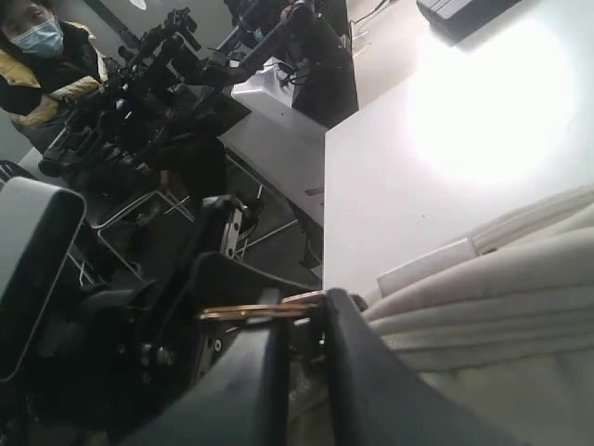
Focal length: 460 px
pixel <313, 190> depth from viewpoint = 1.7 m
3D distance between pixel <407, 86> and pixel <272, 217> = 1.7 m
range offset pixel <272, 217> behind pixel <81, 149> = 0.9 m
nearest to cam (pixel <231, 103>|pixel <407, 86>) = Pixel <407, 86>
